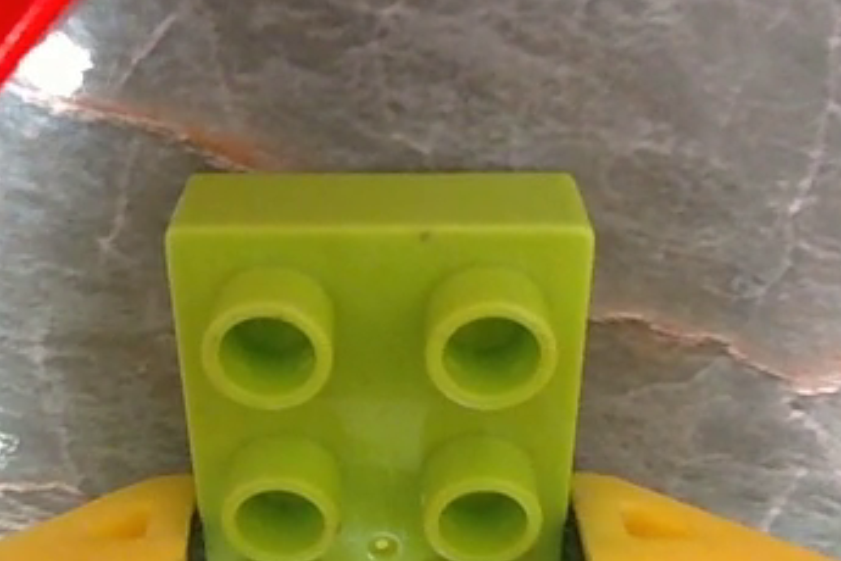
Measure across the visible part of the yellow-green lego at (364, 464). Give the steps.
Actual size ≈ 3.1 cm
Opposite edges: (193, 464), (569, 464)
Apparent size = 569 - 193 = 376 px
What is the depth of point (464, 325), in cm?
7.1
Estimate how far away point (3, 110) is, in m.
0.075
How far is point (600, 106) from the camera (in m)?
0.075
